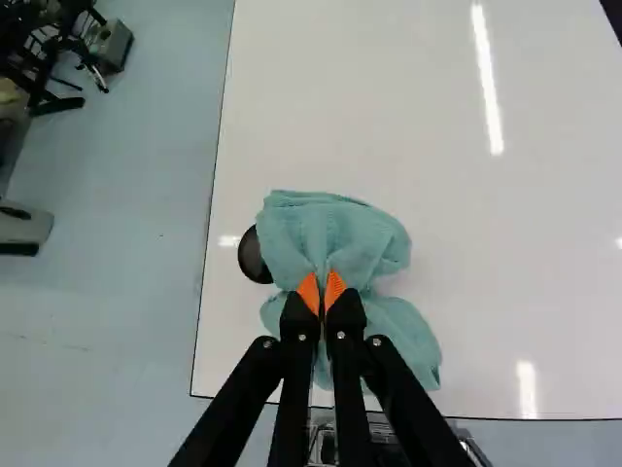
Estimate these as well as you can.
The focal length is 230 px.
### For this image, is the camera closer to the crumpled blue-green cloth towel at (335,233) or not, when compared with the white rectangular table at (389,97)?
yes

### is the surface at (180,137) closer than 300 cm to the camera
yes

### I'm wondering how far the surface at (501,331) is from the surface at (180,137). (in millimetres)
around 1735 mm

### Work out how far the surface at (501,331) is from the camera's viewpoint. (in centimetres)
around 23.4 cm

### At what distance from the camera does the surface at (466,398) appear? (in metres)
around 0.226 m

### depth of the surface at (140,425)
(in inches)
around 42.6 in

